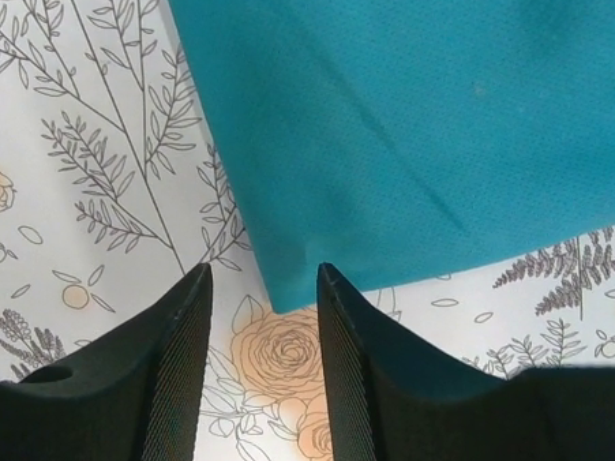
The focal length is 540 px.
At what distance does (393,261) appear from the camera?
177 mm

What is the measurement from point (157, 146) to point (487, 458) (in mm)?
136

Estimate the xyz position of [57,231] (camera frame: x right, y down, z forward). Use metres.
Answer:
(-0.080, 0.000, 0.167)

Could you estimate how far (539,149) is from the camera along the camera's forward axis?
162 mm

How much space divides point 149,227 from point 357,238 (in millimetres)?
66

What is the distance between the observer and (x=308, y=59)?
0.147m

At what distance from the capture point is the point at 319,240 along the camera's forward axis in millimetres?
171

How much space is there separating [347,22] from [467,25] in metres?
0.033

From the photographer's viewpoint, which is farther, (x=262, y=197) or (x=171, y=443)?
(x=262, y=197)

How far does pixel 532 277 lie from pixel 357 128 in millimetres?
80

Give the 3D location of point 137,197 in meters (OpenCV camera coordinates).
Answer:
(-0.053, -0.010, 0.164)

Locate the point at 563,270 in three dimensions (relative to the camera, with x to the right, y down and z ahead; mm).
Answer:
(85, 13, 184)

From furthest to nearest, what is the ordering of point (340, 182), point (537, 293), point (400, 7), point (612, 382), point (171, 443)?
point (537, 293)
point (340, 182)
point (400, 7)
point (171, 443)
point (612, 382)

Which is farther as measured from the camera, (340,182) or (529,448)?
(340,182)

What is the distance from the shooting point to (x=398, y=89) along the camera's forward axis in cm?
15.2

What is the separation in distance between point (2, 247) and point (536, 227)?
0.566 ft

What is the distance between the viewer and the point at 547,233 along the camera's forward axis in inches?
6.95

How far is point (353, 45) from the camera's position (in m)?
0.146

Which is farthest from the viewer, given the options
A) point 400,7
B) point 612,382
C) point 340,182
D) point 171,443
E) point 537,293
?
point 537,293

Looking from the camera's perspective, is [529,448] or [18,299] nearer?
[529,448]

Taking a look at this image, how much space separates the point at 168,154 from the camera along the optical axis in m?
0.160

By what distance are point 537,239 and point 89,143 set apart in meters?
0.144

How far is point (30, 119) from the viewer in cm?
15.3
